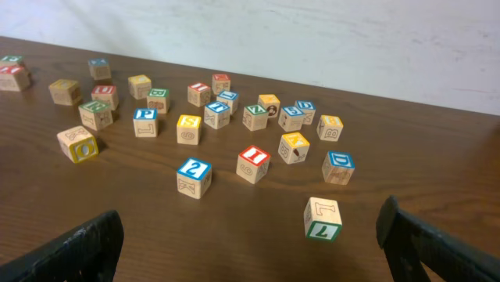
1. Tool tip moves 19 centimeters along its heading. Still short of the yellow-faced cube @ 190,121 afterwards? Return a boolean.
True
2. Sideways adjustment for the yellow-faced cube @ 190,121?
3.2 inches to the left.
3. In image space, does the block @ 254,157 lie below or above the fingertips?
Above.
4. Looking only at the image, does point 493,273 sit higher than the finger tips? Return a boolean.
False.
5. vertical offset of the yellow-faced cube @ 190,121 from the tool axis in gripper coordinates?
2.1 inches down.
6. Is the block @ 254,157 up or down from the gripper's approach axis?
Down.
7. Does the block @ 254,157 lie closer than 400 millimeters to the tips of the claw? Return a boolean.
True
